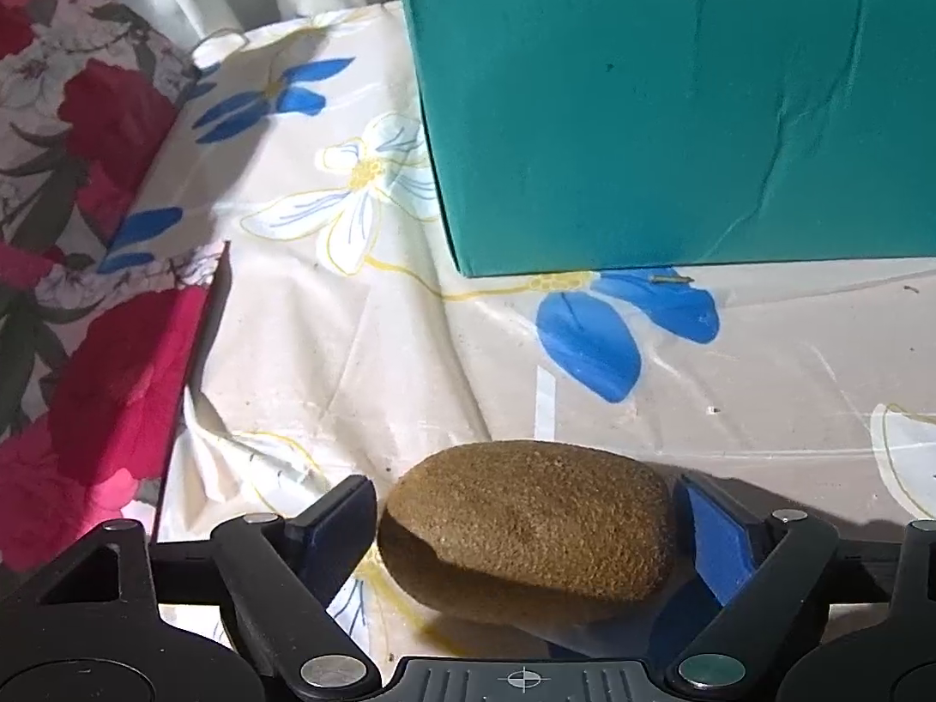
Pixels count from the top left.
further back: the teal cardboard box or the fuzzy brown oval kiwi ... the teal cardboard box
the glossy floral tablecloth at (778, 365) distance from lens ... 190mm
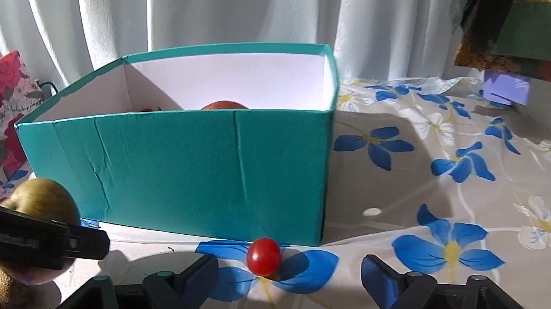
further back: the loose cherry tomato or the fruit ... the loose cherry tomato
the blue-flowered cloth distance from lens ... 259mm
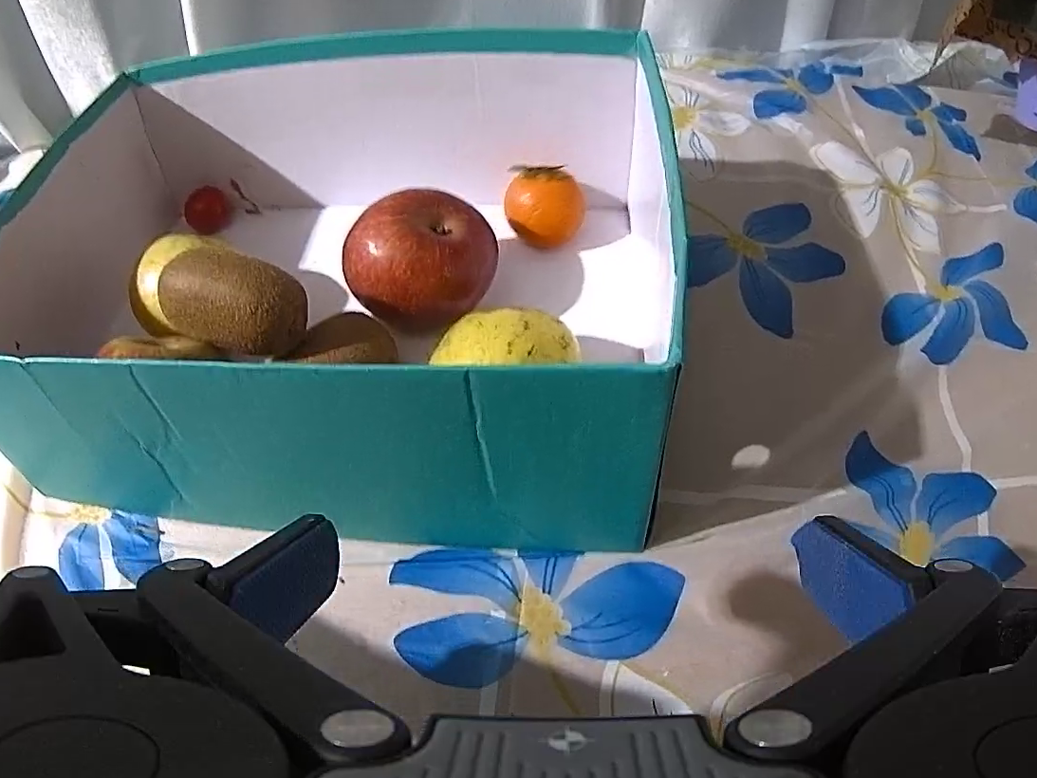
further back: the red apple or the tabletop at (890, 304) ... the tabletop
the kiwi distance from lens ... 249mm
